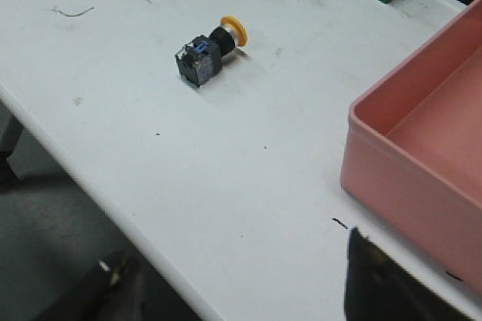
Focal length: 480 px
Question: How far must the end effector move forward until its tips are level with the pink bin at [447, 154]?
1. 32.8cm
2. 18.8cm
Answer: 1

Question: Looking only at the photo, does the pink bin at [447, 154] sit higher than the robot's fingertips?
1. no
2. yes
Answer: 2

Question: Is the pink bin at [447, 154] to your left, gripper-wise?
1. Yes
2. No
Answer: 2

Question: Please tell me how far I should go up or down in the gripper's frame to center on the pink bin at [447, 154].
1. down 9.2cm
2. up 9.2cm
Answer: 1

